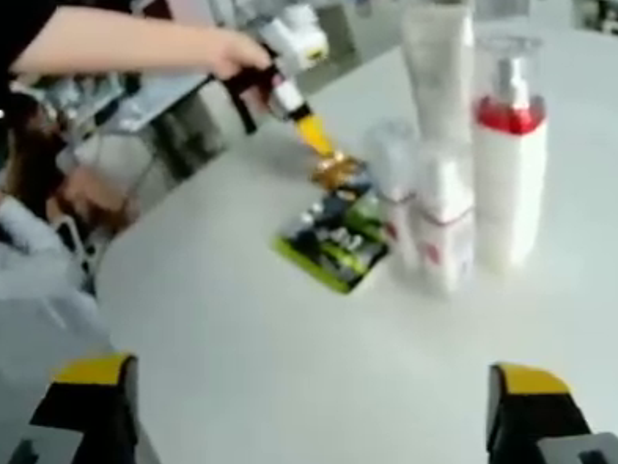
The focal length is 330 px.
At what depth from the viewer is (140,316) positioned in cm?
32.5

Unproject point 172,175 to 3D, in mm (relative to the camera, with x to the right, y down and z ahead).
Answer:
(-739, -299, 1680)

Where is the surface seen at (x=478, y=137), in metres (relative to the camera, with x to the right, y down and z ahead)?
(0.102, -0.055, 0.176)

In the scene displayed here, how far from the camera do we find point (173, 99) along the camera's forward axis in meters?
0.549

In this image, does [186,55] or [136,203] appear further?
[136,203]

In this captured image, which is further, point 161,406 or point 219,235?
point 219,235

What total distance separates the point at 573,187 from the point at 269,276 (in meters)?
0.310

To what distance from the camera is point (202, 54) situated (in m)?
0.358

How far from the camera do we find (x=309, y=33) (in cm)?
36.3

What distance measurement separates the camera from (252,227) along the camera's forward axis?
0.376m

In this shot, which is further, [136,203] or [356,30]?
[356,30]

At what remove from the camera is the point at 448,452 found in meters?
0.150

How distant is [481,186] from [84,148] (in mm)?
1749

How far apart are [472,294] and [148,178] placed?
1661 millimetres

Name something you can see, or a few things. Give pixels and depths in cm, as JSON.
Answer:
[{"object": "red collar", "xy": [511, 117], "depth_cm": 15.2}, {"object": "tall tube", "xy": [434, 68], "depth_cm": 17.5}]

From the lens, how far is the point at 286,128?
56.1 cm

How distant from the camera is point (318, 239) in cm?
31.6

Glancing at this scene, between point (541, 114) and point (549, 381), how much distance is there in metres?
0.149
